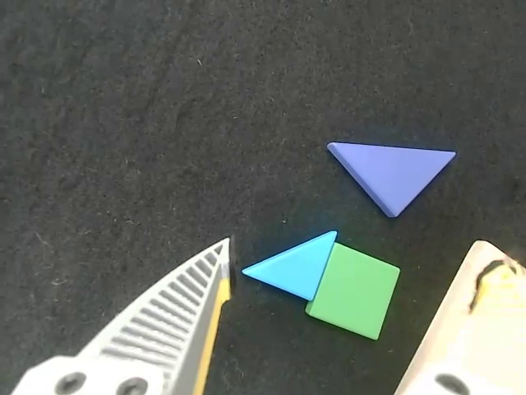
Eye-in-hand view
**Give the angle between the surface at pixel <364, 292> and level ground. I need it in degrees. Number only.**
0

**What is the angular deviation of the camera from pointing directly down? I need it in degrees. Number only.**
11

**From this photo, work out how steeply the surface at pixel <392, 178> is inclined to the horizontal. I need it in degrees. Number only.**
2

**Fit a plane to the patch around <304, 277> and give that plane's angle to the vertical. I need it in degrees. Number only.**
90

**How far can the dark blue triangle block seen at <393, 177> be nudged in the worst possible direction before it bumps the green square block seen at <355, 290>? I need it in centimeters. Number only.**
2

